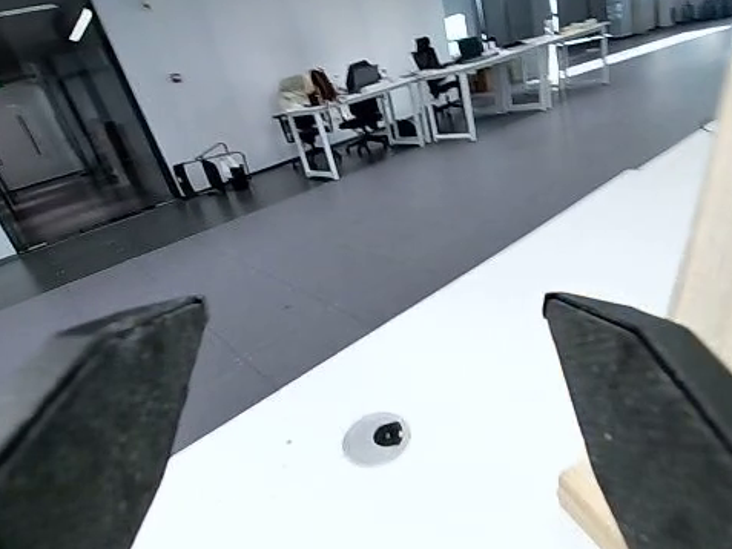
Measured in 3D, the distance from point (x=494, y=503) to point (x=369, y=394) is 18.2 cm.
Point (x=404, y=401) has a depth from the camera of 44.4 cm.
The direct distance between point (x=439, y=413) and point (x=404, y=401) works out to 4.3 cm.
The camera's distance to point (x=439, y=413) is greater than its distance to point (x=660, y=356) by 35.4 cm.
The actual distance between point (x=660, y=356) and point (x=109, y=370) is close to 7.7 cm.
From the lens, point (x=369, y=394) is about 46.6 cm away.
